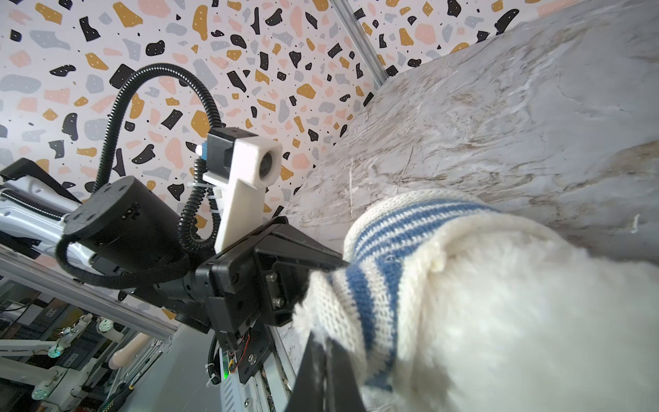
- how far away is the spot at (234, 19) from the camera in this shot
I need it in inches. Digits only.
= 24.7
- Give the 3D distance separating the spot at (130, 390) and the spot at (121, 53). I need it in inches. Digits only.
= 31.4
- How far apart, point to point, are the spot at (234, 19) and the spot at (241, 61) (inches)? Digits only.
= 3.9
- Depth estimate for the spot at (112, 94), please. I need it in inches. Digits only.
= 21.6
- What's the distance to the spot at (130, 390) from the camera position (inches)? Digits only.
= 24.2
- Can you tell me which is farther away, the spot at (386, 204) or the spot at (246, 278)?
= spot at (246, 278)
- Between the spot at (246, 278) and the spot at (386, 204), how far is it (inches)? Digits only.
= 4.2
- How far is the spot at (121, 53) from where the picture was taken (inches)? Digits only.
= 21.5
